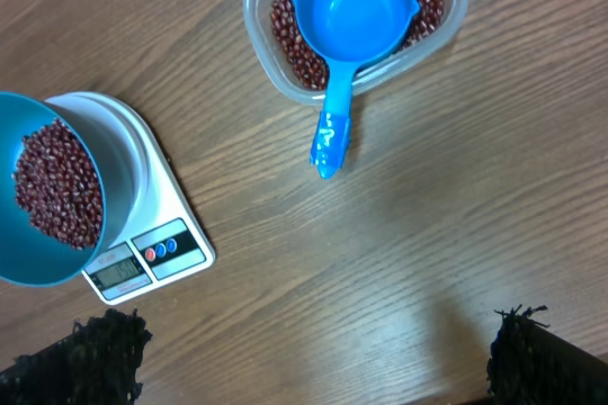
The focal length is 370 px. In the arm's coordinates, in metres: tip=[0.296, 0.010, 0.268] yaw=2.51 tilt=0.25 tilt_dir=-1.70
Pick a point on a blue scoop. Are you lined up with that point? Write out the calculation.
Blue scoop: at (352, 29)
Spot straight below the gripper: (356, 178)
Offset right in the picture ≈ -0.004 m
Offset up in the picture ≈ 0.129 m
Picture right, in the arm's axes = (cos(yaw), sin(yaw)) = (cos(2.51), sin(2.51)) = (-0.807, 0.590)
Picture up, in the arm's axes = (-sin(yaw), cos(yaw)) = (-0.590, -0.807)
Move = offset right × picture right + offset up × picture up = -0.004 × (-0.807, 0.590) + 0.129 × (-0.590, -0.807) = (-0.073, -0.106) m
Target = tip + move = (0.296, 0.010) + (-0.073, -0.106) = (0.223, -0.096) m
Length of the move = √((-0.073)² + (-0.106)²) = 0.129 m
Lined up (within 0.02 m)? 0.129 ≥ 0.02, so no
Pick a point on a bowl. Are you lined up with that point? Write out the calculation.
Bowl: at (23, 257)
Spot straight below the gripper: (356, 178)
Offset right in the picture ≈ -0.311 m
Offset up in the picture ≈ -0.073 m
Picture right, in the arm's axes = (cos(yaw), sin(yaw)) = (cos(2.51), sin(2.51)) = (-0.807, 0.590)
Picture up, in the arm's axes = (-sin(yaw), cos(yaw)) = (-0.590, -0.807)
Move = offset right × picture right + offset up × picture up = -0.311 × (-0.807, 0.590) + (-0.073) × (-0.590, -0.807) = (0.294, -0.125) m
Target = tip + move = (0.296, 0.010) + (0.294, -0.125) = (0.590, -0.115) m
Length of the move = √(0.294² + (-0.125)²) = 0.319 m
Lined up (within 0.02 m)? 0.319 ≥ 0.02, so no
